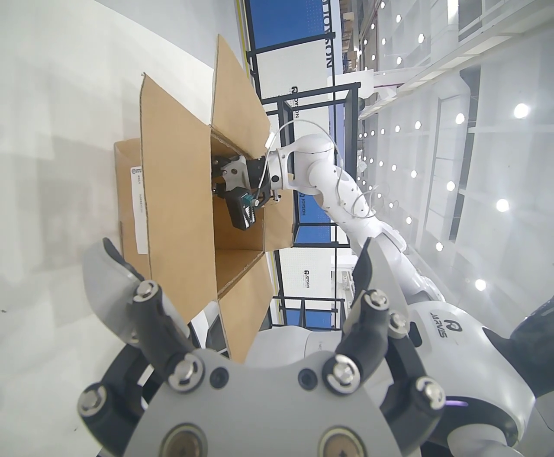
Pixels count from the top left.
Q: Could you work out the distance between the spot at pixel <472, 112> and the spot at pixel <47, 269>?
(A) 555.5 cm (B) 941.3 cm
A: (A)
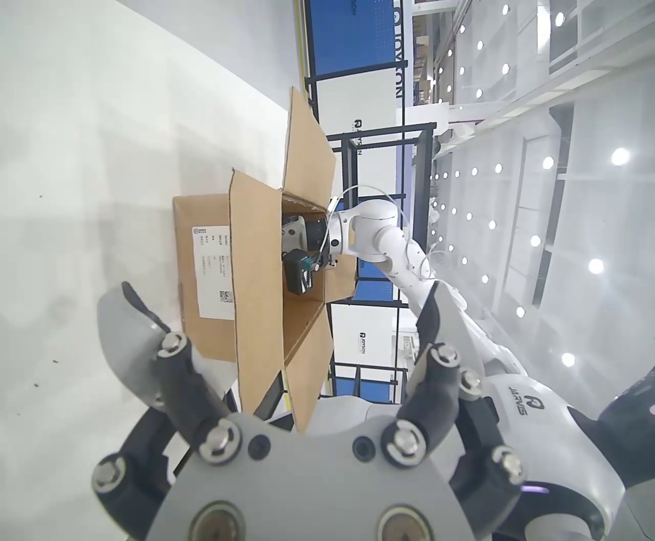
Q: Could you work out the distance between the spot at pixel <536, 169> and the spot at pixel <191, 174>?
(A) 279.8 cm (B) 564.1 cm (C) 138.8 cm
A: (B)
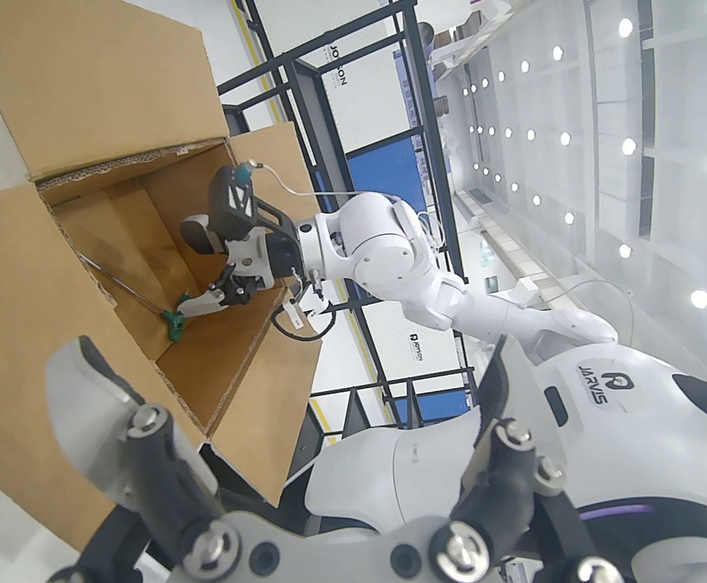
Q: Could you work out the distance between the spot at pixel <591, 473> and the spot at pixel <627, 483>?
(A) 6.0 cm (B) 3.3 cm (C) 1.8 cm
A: (B)
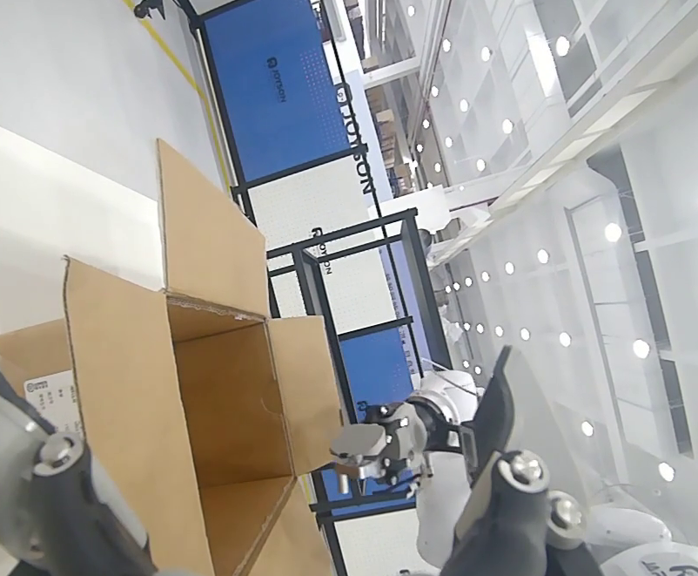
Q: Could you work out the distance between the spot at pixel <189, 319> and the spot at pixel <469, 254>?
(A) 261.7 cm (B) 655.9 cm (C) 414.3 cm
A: (B)
